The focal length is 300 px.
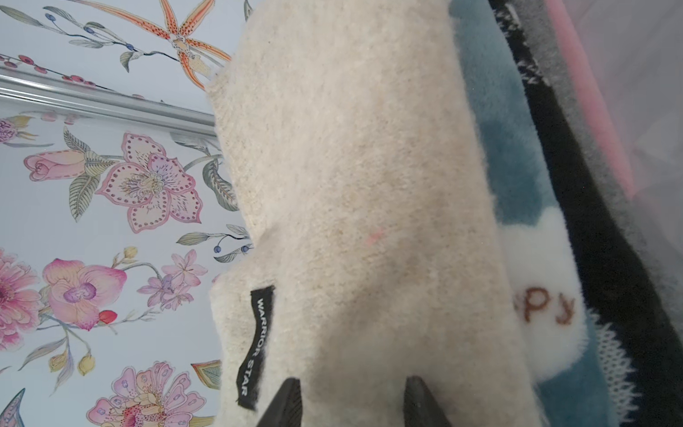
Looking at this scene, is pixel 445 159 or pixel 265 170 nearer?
pixel 445 159

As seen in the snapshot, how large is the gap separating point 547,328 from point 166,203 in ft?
1.937

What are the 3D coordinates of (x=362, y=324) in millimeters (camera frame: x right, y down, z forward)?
(7, 34, 98)

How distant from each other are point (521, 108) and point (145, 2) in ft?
1.521

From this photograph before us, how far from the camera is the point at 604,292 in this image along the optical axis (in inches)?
4.82

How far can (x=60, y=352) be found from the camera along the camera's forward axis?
1.418ft

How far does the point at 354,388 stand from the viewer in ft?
0.314

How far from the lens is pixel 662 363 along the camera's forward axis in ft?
0.364

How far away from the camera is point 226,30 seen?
0.437 m

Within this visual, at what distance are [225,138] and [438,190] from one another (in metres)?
0.208

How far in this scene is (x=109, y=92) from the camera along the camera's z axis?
535mm

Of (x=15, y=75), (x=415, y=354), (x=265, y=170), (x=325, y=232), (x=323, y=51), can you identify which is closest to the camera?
(x=415, y=354)

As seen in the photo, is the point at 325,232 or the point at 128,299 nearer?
the point at 325,232

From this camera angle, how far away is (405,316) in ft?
0.308

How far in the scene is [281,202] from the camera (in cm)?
18.9

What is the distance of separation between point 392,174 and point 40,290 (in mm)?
567

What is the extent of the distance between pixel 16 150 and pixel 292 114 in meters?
0.547

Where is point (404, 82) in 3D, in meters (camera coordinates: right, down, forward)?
(0.023, -0.044, 0.110)

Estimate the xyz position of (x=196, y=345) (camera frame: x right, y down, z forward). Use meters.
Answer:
(-0.243, 0.208, 0.514)

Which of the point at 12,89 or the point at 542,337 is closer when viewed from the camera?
the point at 542,337

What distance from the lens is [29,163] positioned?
0.480 meters

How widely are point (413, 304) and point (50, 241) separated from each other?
58.3 cm

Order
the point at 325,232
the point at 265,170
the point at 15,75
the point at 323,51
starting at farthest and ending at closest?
the point at 15,75, the point at 265,170, the point at 323,51, the point at 325,232
